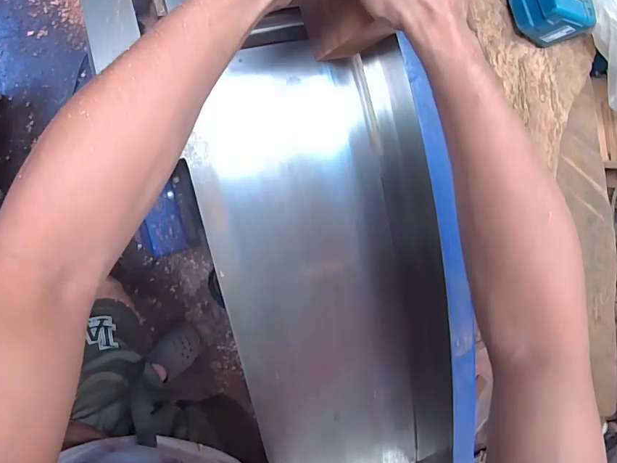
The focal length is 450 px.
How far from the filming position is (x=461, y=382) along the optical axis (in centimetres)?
45.8

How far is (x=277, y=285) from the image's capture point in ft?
1.594

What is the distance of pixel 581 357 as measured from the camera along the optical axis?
244 millimetres

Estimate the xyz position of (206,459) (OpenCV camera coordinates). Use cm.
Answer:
(-11.9, 28.5, 49.7)

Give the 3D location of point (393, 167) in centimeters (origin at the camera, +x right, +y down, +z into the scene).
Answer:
(9.4, -7.0, 48.4)

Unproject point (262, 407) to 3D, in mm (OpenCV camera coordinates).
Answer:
(-49, 208, 500)

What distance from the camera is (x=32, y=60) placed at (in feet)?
3.244

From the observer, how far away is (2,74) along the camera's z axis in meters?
0.963

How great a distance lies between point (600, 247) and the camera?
1.240 metres

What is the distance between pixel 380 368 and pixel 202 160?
1.086 ft

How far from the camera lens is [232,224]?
0.462 meters

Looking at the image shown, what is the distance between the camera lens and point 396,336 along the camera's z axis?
543 millimetres

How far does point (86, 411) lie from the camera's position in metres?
0.485
